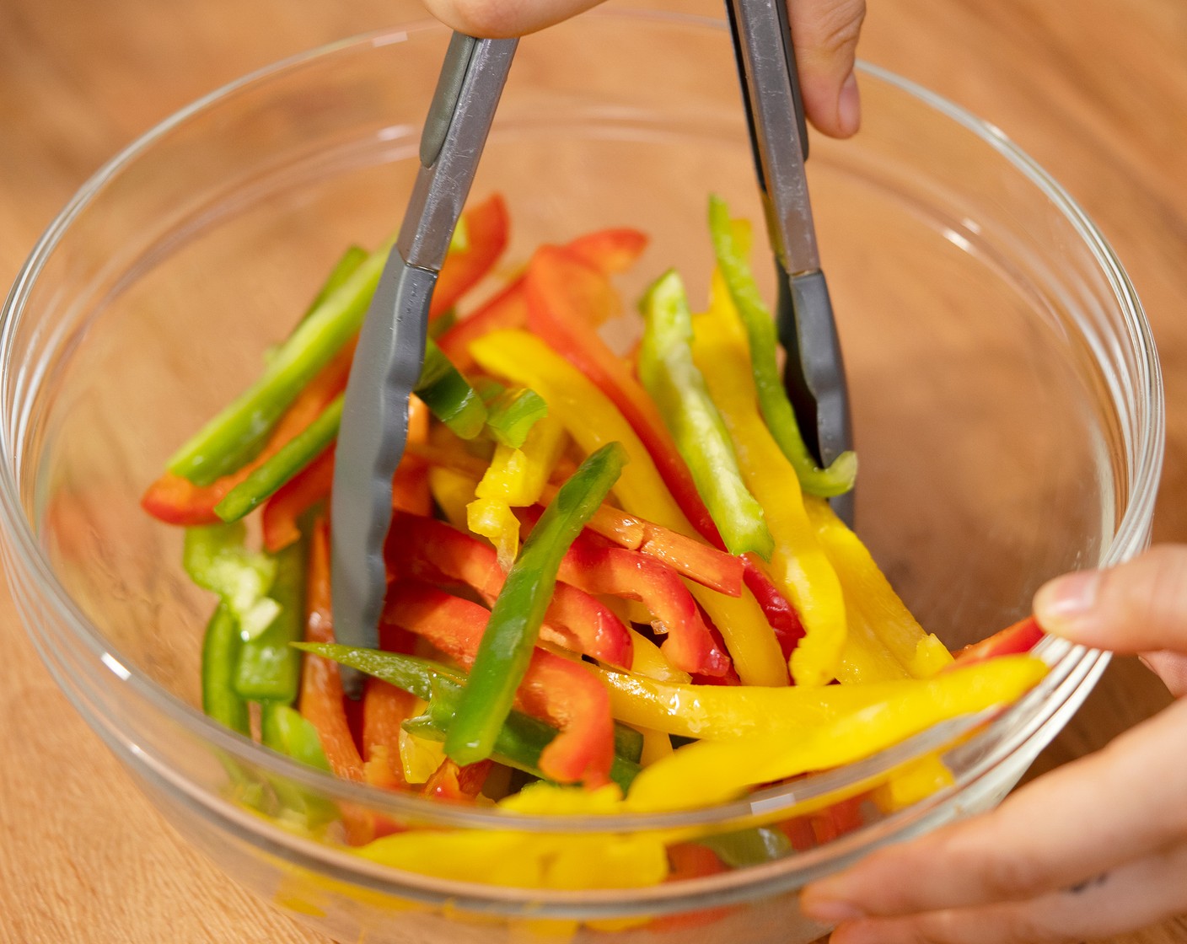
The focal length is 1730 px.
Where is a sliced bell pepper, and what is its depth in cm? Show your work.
Position in the image: (829, 737)
Endpoints: (627, 801), (1044, 667)
Apparent span = sqrt((1044 - 627)^2 + (801 - 667)^2) = 438 px
Actual span ≈ 8.3 cm
Distance = focal length * actual span / apparent span = 1730 * 8.3 / 438 = 32.8 cm
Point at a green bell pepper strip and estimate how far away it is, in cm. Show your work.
Position in the image: (445, 705)
Endpoints: (296, 642), (635, 773)
Apparent span = sqrt((635 - 296)^2 + (773 - 642)^2) = 363 px
Actual span ≈ 7.7 cm
Distance = focal length * actual span / apparent span = 1730 * 7.7 / 363 = 36.7 cm
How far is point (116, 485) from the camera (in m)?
0.43
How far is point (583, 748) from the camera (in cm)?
34.1
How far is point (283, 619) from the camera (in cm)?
40.7
